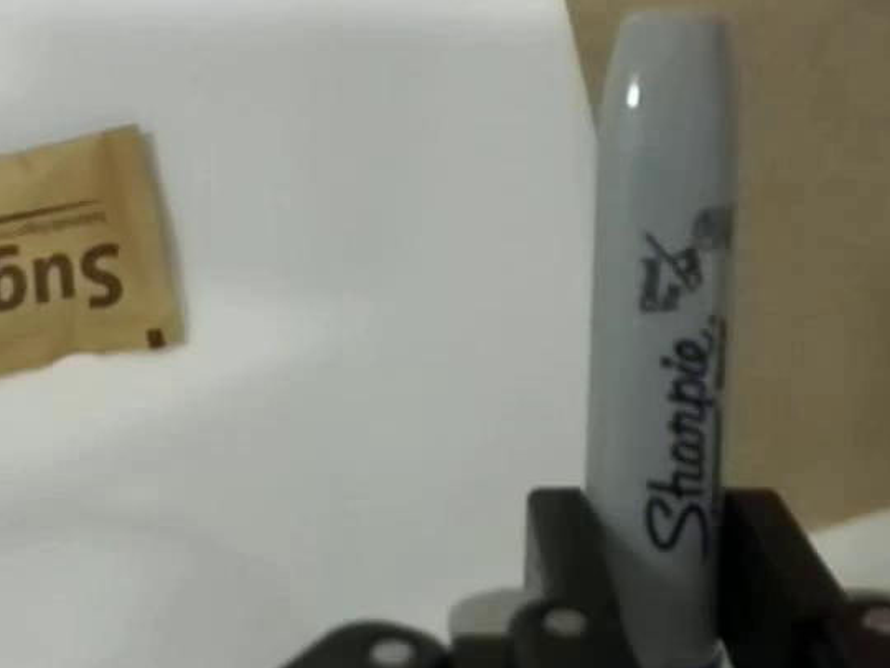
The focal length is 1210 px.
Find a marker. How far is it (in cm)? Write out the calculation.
Pixel: (661, 337)
Edges: (588, 389), (722, 393)
Apparent size = sqrt((722 - 588)**2 + (393 - 389)**2) = 134 px
True size ~ 1.7 cm
Distance from the camera = focal length * true size / apparent size = 1210 * 1.7 / 134 = 15.4 cm
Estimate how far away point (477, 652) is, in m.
0.131
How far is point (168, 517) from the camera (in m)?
0.279
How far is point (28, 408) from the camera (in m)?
0.270
